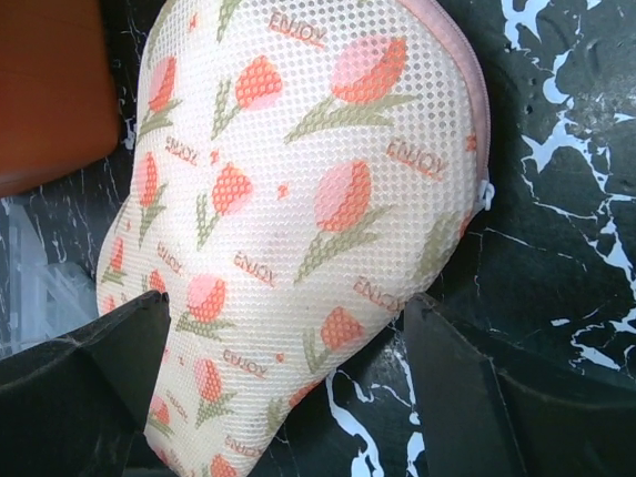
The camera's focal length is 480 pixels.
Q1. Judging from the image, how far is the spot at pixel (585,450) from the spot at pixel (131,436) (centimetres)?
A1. 10.1

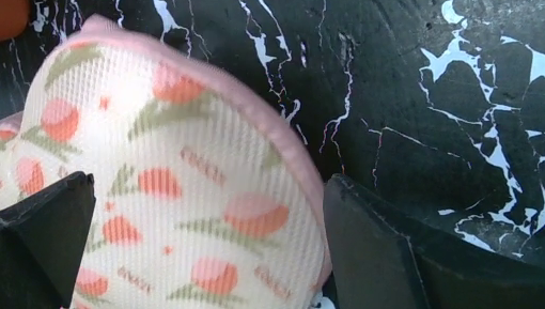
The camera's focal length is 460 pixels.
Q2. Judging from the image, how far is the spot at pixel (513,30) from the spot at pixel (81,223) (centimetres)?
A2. 16.8

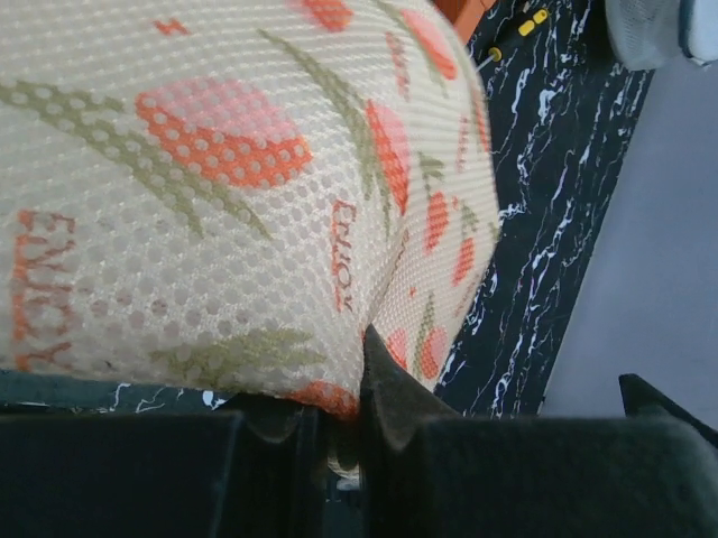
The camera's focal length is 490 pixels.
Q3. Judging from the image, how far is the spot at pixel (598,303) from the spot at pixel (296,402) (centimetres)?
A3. 76.7

